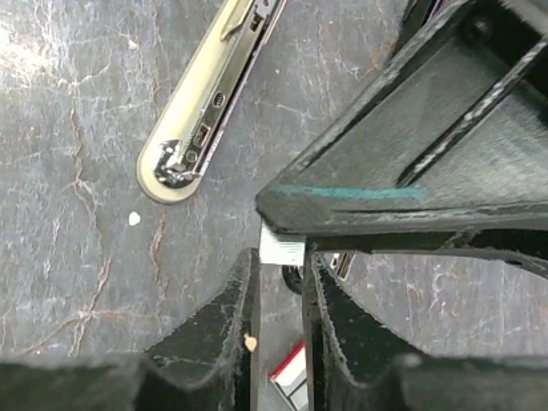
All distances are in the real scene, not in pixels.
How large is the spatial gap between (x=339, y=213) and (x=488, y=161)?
1.58 inches

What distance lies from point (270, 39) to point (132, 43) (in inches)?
3.69

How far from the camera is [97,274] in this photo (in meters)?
0.280

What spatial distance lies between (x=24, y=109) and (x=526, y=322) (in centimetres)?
45.2

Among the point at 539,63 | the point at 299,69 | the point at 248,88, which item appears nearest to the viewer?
the point at 539,63

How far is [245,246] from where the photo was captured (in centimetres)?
32.8

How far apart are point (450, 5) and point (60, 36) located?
0.218 meters

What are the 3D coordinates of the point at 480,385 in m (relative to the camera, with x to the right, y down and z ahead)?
(0.013, 0.012, 0.033)

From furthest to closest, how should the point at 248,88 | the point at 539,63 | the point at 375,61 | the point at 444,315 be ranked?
1. the point at 444,315
2. the point at 375,61
3. the point at 248,88
4. the point at 539,63

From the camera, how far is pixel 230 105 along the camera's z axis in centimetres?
30.0

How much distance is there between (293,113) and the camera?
0.351m

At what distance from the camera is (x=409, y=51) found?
130mm

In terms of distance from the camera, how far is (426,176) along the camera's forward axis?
130mm

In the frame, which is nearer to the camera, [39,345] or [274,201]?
[274,201]

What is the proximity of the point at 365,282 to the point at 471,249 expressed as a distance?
0.228 meters

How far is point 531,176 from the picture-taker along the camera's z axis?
0.421 ft

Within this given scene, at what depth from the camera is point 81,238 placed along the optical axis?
10.91 inches

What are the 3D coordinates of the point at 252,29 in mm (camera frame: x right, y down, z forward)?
(-13, -104, 306)

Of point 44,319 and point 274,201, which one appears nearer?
point 274,201

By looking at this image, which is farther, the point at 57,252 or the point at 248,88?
the point at 248,88

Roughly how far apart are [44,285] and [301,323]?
0.531ft

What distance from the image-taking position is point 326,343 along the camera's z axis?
0.280 feet

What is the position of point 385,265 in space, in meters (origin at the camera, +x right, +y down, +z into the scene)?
(0.084, 0.045, 0.390)
